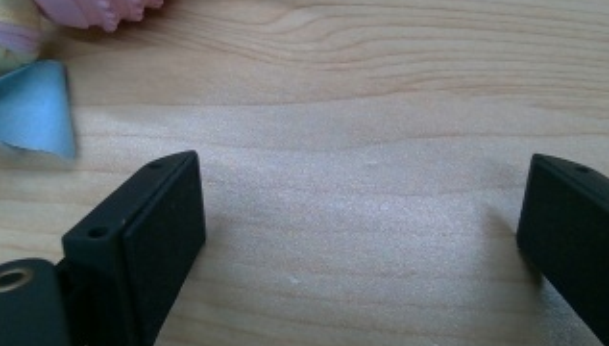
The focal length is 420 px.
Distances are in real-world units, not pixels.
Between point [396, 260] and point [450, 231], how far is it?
about 0.6 inches

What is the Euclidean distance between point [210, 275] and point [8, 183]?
about 2.3 inches

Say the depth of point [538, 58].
about 4.8 inches

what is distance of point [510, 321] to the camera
about 3.5 inches

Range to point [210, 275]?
about 3.9 inches

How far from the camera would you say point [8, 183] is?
about 4.3 inches

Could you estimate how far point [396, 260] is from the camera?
about 3.8 inches

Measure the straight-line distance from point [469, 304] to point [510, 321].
about 0.4 inches

